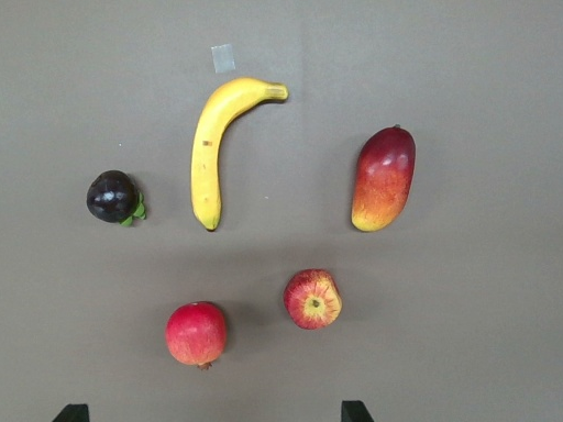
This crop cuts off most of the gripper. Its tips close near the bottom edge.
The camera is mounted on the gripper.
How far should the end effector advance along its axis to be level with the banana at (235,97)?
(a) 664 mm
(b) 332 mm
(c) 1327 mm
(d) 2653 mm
b
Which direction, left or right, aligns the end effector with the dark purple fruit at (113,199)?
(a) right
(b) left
b
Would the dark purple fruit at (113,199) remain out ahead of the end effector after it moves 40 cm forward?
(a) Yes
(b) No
b
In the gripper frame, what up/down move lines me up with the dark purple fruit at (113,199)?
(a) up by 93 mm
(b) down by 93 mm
a
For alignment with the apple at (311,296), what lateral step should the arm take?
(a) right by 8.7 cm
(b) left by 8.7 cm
a
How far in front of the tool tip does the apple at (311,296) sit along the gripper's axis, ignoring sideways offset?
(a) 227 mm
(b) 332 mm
b
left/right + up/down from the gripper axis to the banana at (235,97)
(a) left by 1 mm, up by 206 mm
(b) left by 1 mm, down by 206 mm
a
